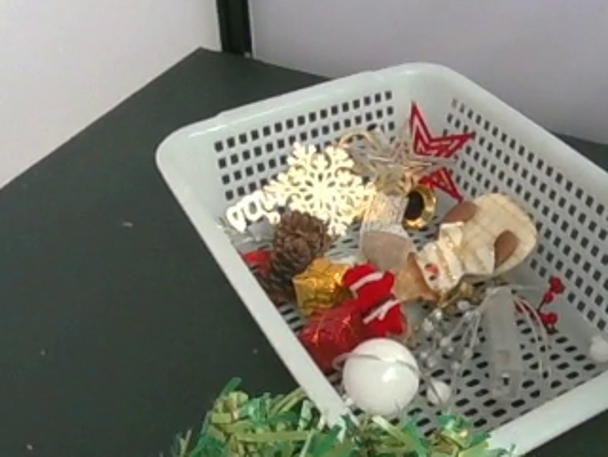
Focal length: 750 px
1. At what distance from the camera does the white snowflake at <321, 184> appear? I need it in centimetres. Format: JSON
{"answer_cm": 62}
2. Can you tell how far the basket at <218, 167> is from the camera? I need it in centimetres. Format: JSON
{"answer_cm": 59}
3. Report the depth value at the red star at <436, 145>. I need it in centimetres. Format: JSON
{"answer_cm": 63}
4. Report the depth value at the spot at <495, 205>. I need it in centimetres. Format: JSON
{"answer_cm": 58}
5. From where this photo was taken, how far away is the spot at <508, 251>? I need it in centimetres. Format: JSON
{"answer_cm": 54}
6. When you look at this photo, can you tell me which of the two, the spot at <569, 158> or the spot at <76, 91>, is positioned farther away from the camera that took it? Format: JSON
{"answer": "spot at <76, 91>"}
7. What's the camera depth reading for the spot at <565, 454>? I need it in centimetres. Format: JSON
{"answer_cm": 46}
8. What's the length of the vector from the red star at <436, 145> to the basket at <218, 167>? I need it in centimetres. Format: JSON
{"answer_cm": 18}
